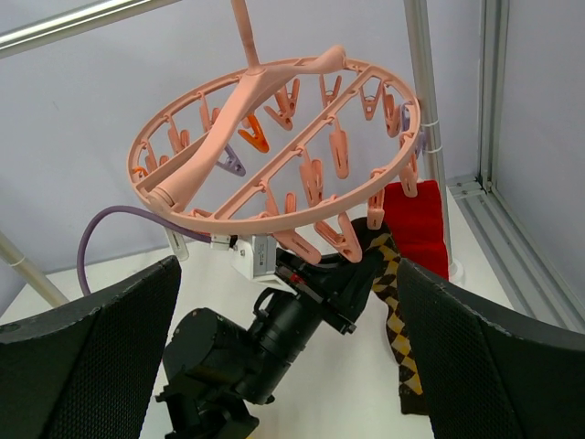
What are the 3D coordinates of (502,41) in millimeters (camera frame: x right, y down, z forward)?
(343, -292, 583)

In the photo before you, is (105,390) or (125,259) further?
(125,259)

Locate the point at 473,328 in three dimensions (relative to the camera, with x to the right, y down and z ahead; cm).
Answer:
(4.2, 2.6, 8.3)

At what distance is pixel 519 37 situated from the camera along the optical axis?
54.4 cm

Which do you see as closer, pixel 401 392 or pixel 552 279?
pixel 401 392

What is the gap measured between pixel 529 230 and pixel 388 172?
468 millimetres

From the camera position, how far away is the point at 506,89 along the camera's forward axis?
0.616 m

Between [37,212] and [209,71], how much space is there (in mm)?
576

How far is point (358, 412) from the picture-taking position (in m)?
0.470

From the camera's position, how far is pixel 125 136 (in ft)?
2.406

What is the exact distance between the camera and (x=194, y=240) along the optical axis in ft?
2.829

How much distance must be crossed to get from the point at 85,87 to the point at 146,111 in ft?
0.379

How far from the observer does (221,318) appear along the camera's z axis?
1.036ft

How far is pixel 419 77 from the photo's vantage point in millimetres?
363

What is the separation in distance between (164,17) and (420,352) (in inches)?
26.20

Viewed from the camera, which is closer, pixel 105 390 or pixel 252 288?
pixel 105 390

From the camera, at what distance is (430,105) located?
0.377 m

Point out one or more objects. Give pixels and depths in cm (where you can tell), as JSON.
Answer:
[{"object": "red sock", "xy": [420, 224], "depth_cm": 40.9}, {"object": "argyle sock", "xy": [398, 322]}, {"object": "salmon-pink ring hanger", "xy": [248, 96]}]
